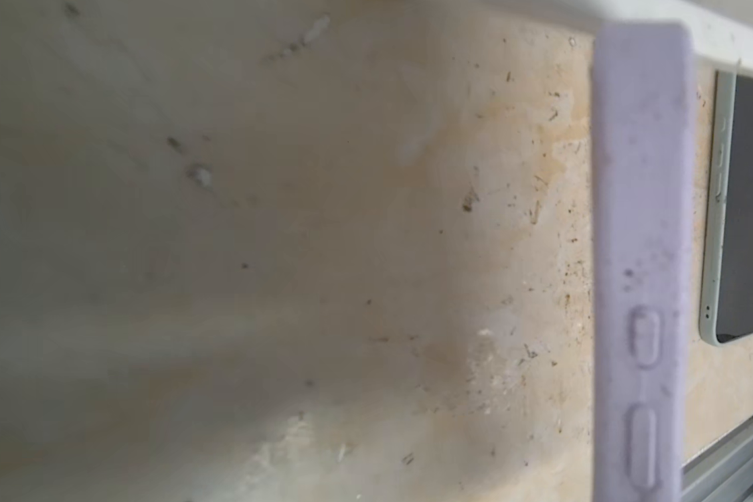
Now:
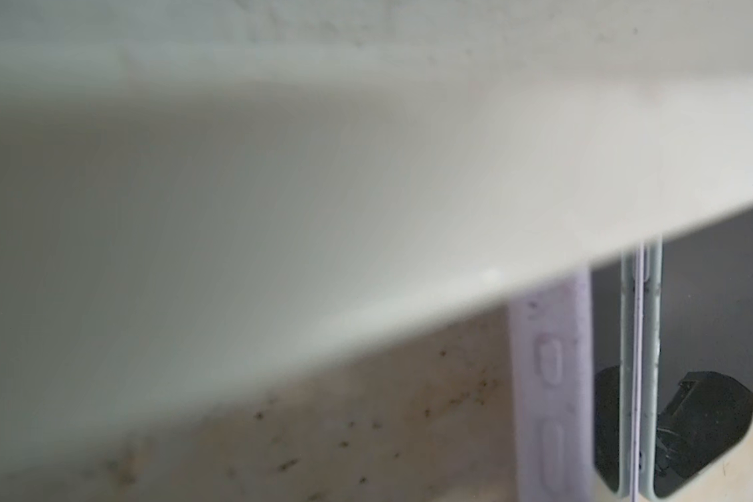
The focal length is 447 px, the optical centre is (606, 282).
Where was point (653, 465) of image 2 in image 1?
[715, 315]
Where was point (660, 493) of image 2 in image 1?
[718, 339]
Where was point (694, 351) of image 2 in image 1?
[740, 248]
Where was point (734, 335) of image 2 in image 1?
out of view
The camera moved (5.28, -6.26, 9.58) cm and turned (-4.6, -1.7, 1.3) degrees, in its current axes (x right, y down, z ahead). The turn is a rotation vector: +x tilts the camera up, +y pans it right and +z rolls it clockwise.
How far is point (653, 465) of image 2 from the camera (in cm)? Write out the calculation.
Match in image 1: (715, 315)
Lens distortion: small, but non-square pixels can throw off triangulation
Depth by eye ≈ 15.3 cm
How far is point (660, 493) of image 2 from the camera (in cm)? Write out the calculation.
Match in image 1: (718, 339)
Lens distortion: small, but non-square pixels can throw off triangulation
Depth by eye ≈ 16.1 cm
